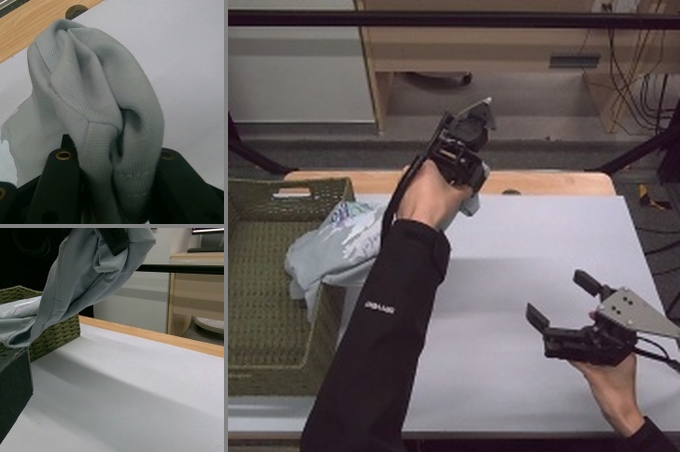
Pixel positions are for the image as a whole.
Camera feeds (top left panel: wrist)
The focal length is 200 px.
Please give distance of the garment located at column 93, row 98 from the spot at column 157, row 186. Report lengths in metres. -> 0.037m
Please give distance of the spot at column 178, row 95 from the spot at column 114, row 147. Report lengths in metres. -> 0.298m
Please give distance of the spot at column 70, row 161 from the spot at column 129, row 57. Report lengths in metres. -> 0.045m
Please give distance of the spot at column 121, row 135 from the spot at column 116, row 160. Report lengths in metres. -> 0.009m
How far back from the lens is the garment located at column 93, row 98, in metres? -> 0.075m
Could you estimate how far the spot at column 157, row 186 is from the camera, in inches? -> 2.8in
